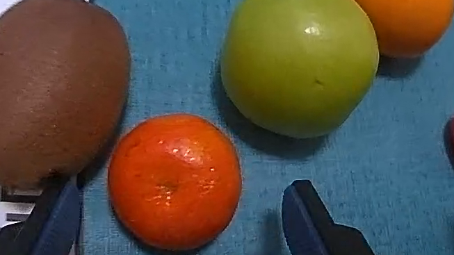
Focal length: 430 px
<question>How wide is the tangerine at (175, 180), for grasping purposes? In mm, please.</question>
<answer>37 mm</answer>
